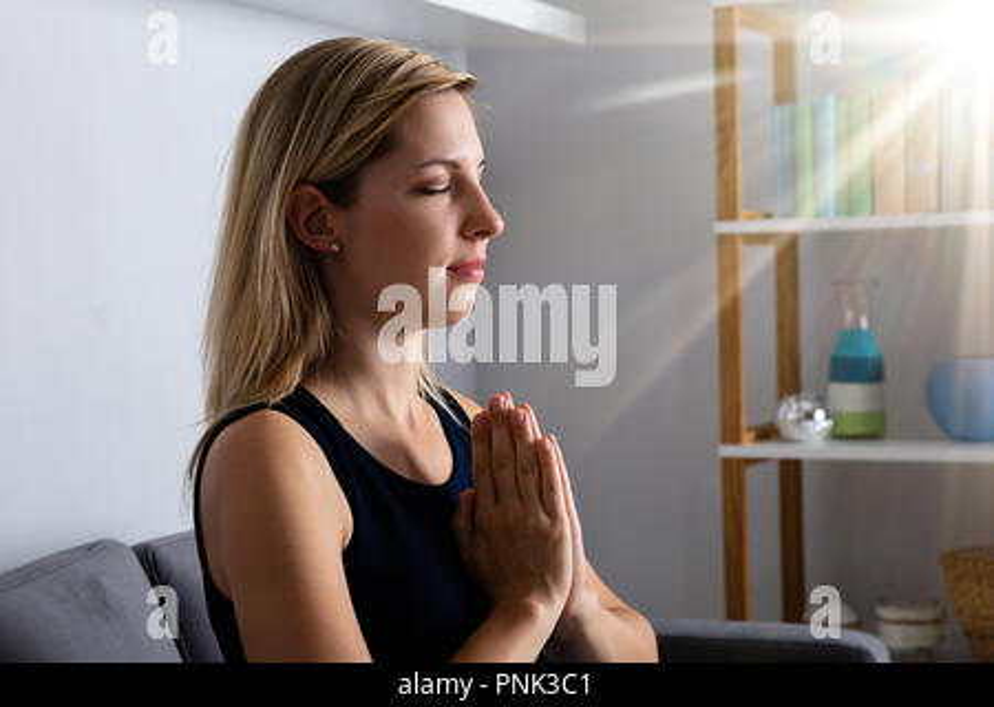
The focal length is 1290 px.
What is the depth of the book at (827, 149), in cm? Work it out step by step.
Opposite edges: (825, 96), (825, 217)
Actual size ≈ 24.7 cm
Size in pixels = 217 − 96 = 121 px
Depth = focal length × actual size ÷ size in pixels = 1290 × 24.7 ÷ 121 = 263.3 cm
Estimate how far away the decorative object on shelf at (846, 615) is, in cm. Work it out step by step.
Opposite edges: (803, 618), (860, 618)
Actual size ≈ 12.0 cm
Size in pixels = 860 − 803 = 57 px
Depth = focal length × actual size ÷ size in pixels = 1290 × 12.0 ÷ 57 = 271.6 cm
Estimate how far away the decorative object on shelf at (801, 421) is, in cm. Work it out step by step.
Opposite edges: (775, 420), (832, 420)
Actual size ≈ 11.7 cm
Size in pixels = 832 − 775 = 57 px
Depth = focal length × actual size ÷ size in pixels = 1290 × 11.7 ÷ 57 = 264.8 cm
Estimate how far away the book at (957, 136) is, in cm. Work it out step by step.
Opposite edges: (958, 79), (954, 210)
Actual size ≈ 26.0 cm
Size in pixels = √((958 − 954)² + (210 − 79)²) = 131 px
Depth = focal length × actual size ÷ size in pixels = 1290 × 26.0 ÷ 131 = 256.0 cm
